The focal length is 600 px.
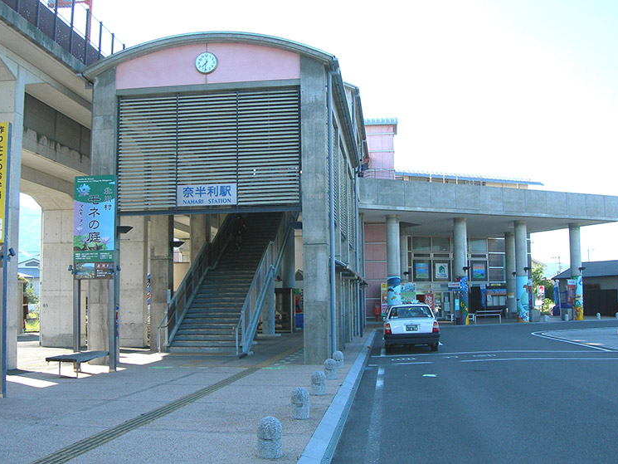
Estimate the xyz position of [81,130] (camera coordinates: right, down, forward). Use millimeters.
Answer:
(-7783, -3466, 20644)

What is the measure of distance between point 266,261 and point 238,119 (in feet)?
19.7

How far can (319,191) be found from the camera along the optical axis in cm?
1542

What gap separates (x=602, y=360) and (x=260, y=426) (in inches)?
491

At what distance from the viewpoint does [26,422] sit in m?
8.00

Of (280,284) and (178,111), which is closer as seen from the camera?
(178,111)

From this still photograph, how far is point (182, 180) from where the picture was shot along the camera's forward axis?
52.1ft

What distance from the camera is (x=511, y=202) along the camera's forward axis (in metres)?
39.9

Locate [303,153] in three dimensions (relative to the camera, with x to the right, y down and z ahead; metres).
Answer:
(-0.15, -2.03, 15.60)

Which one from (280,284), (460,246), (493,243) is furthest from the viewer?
(493,243)

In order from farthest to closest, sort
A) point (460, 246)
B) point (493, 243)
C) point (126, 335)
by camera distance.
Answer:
point (493, 243) > point (460, 246) > point (126, 335)

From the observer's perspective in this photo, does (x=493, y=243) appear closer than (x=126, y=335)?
No

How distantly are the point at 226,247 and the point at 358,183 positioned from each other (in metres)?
15.3

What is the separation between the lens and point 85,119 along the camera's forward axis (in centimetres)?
1991

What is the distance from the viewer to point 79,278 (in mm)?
14598

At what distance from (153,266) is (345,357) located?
6849 mm

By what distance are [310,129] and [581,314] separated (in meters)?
34.5

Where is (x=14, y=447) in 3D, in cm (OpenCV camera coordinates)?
(-321, 235, 658)

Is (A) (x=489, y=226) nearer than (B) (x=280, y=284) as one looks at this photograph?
No

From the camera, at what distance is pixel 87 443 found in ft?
22.2

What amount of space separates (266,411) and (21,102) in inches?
416

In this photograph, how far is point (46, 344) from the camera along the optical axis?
2265 cm

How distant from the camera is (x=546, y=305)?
62.6 metres
